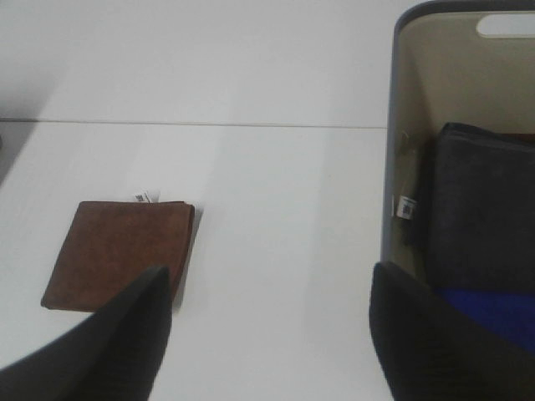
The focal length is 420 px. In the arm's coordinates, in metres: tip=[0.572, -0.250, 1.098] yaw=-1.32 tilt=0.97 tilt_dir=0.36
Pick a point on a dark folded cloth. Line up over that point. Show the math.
Dark folded cloth: pixel (481, 208)
Going straight down, the gripper lands: below the picture
Offset right in the picture ≈ 0.193 m
Offset up in the picture ≈ 0.193 m
Picture right, in the arm's axes = (cos(yaw), sin(yaw)) = (cos(-1.32), sin(-1.32)) = (0.248, -0.969)
Picture up, in the arm's axes = (-sin(yaw), cos(yaw)) = (0.969, 0.248)
Move = offset right × picture right + offset up × picture up = 0.193 × (0.248, -0.969) + 0.193 × (0.969, 0.248) = (0.235, -0.139) m
New position = tip + move = (0.572, -0.250) + (0.235, -0.139) = (0.807, -0.389) m
Length of the move = √(0.235² + (-0.139)²) = 0.273 m
Lined up to begin with (within 0.02 m)? 0.273 ≥ 0.02, so no
